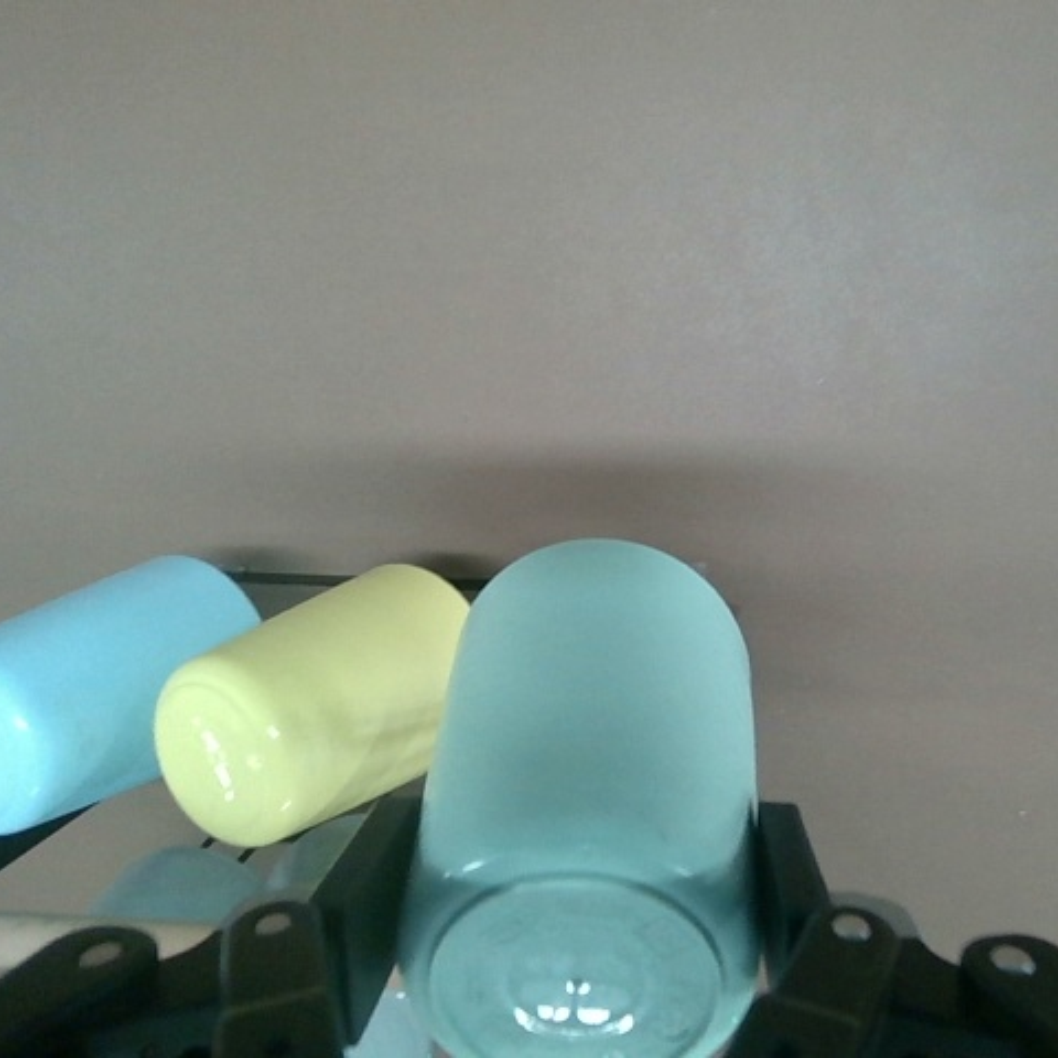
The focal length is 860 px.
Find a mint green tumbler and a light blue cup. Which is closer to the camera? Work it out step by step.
Mint green tumbler: at (583, 915), depth ~ 12.1 cm
Light blue cup: at (49, 695), depth ~ 23.5 cm
Compare the depths: 12.1 < 23.5
Closer: mint green tumbler
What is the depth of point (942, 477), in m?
0.36
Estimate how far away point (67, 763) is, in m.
0.23
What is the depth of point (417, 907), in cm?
12.6
